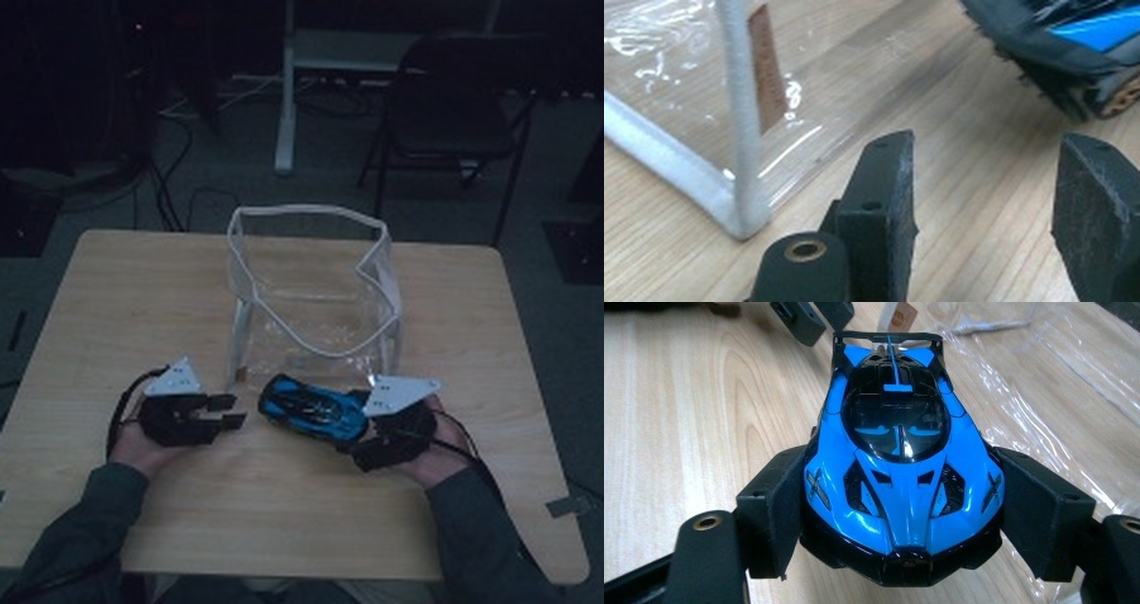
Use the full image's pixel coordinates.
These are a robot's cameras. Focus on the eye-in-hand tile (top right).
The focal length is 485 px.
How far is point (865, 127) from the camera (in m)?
0.170
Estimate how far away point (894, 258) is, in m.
0.076
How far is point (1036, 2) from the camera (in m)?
0.126
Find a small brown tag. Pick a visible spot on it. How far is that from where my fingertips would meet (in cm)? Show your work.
Where the fingertips would meet: pixel (983, 190), depth: about 11.4 cm
Small brown tag: pixel (767, 65), depth: about 12.3 cm
Forward = object depth - fingertip depth = 12.3 - 11.4 = 0.9 cm
Right of the fingertips: about -5.4 cm
Down from the fingertips: about -3.1 cm
Straight-line distance = sqrt(forward^2 + right^2 + down^2) = sqrt(0.9^2 + (-5.4)^2 + (-3.1)^2) = 6.3 cm
